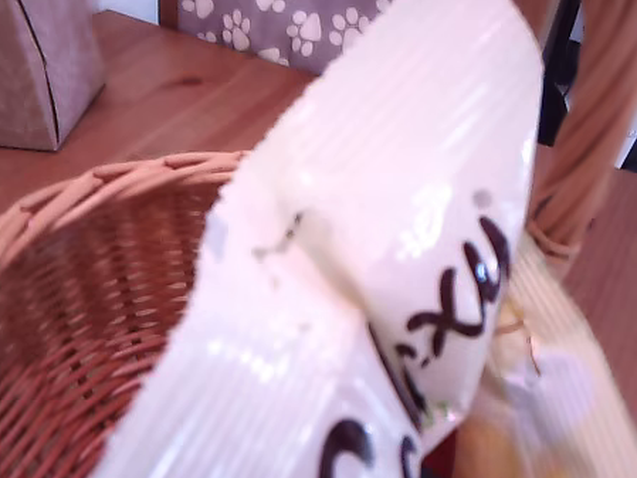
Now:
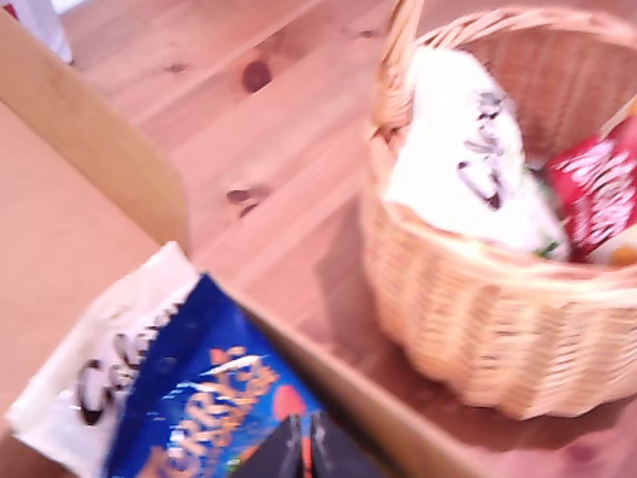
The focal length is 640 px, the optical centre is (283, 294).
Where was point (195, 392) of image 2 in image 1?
out of view
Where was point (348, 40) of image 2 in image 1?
hidden
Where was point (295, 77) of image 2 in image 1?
hidden
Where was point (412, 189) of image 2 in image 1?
out of view
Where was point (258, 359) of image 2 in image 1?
out of view
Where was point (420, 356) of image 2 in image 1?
out of view
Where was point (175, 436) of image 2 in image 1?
out of view
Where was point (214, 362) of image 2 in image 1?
out of view
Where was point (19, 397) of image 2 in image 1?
out of view
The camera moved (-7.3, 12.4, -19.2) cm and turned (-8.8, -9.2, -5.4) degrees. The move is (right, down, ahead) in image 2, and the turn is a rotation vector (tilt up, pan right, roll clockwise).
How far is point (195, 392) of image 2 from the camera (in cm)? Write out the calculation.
Same point in image 1: out of view, so can't triangulate
Estimated depth ≈ 29.0 cm
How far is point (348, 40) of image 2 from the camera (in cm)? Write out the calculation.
Same point in image 1: hidden, so can't triangulate
Estimated depth ≈ 55.6 cm
